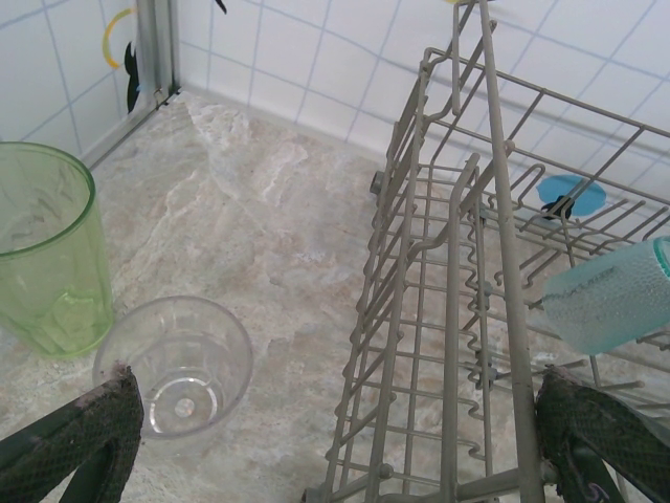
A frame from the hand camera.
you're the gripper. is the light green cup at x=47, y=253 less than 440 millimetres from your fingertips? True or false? true
